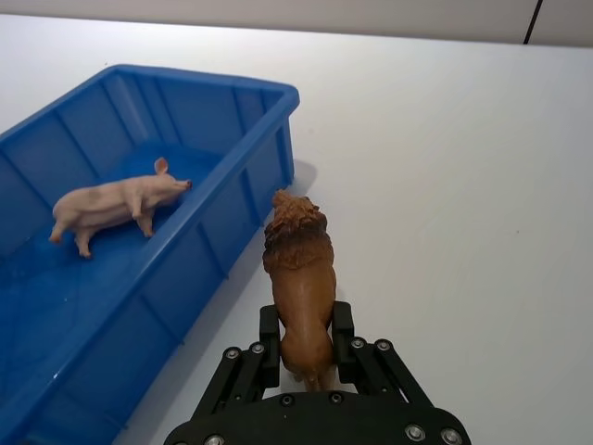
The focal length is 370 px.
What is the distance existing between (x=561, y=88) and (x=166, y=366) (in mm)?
408

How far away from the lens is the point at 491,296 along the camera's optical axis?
0.21 metres

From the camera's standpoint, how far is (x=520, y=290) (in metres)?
0.21

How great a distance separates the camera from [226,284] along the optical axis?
0.23m

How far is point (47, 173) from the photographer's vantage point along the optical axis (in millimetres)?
271

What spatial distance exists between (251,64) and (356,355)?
1.313 ft

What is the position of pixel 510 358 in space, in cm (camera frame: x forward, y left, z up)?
(18.5, -11.1, -6.9)

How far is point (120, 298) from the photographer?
0.482 ft

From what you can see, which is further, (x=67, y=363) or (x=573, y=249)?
(x=573, y=249)

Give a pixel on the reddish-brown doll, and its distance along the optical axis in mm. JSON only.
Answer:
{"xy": [298, 269], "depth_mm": 164}

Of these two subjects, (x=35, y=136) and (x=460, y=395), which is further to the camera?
(x=35, y=136)

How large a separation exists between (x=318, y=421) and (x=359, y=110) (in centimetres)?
30.7

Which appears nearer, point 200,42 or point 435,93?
point 435,93

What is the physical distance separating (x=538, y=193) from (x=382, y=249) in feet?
0.41

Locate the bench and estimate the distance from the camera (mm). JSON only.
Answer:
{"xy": [445, 168], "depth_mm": 287}

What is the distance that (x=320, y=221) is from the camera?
17.2cm

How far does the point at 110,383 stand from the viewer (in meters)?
0.16

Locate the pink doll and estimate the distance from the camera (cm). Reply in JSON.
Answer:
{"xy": [116, 201], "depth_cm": 25.3}

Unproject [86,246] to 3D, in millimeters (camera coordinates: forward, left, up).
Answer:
(254, 146, -16)

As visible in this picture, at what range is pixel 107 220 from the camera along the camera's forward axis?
0.26 meters
